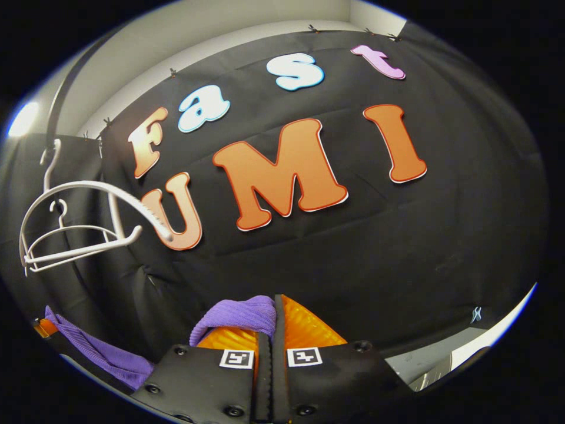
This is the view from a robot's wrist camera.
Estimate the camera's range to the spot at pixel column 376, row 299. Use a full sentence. The depth of the spot at pixel column 376, row 299 is 606 mm.
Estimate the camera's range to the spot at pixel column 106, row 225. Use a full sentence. The depth of the spot at pixel column 106, row 225 is 589 mm.
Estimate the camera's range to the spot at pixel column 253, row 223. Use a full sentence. The depth of the spot at pixel column 253, row 223 is 616 mm.
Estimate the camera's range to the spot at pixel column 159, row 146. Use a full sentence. The depth of the spot at pixel column 159, row 146 is 644 mm.
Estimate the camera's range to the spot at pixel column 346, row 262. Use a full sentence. The depth of the spot at pixel column 346, row 262 is 604 mm.
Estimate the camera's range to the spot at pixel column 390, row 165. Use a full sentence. The depth of the spot at pixel column 390, row 165 is 554 mm.
